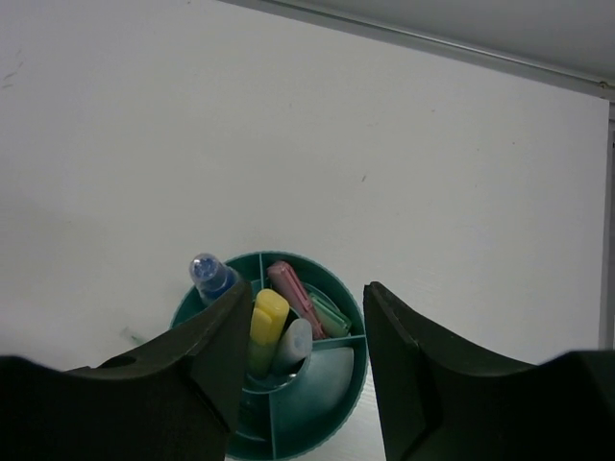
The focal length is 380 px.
- Where along the depth axis is the pink pen, counting from the camera, in metres?
- approximately 0.306 m
- How far must the arm move sideways so the gripper is aligned with the pink pen, in metres?
- 0.022 m left
